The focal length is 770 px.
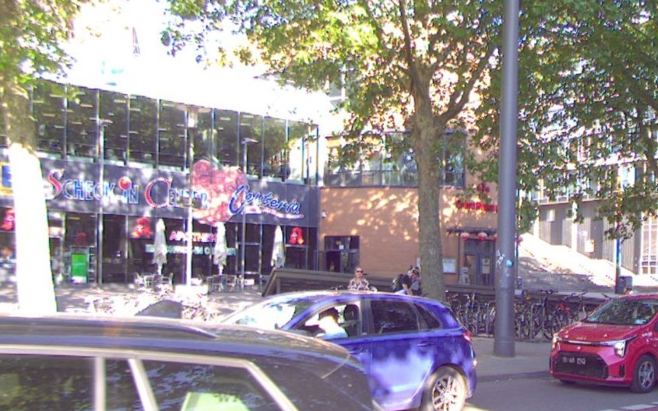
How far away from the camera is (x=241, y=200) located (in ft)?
147

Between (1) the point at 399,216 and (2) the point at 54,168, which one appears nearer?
(2) the point at 54,168

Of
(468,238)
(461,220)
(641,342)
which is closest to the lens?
(641,342)

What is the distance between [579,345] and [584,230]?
69.3 m

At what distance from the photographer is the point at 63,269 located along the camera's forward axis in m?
40.3

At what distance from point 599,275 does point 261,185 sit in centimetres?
3414

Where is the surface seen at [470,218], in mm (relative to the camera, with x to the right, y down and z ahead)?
(8392, 698, 45032)

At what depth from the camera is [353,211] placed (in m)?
46.0

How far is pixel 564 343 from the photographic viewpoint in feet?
37.7

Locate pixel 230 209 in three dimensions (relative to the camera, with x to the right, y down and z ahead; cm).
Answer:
(-531, 32, 4455)

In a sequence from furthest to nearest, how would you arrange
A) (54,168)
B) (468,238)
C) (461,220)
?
1. (468,238)
2. (461,220)
3. (54,168)

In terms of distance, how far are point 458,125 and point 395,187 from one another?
1064 inches

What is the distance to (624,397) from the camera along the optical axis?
10.1 m

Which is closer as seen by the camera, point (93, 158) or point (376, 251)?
point (93, 158)

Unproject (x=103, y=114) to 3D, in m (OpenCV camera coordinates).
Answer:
(-13.21, -5.08, 49.11)

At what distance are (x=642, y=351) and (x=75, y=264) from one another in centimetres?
3429

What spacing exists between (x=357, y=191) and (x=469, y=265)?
30.8ft

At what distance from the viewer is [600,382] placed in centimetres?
1155

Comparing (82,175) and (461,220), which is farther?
(461,220)

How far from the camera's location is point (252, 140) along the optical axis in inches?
1717

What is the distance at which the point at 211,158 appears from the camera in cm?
4423

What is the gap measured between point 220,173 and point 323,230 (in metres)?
6.88

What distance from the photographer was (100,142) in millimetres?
40330
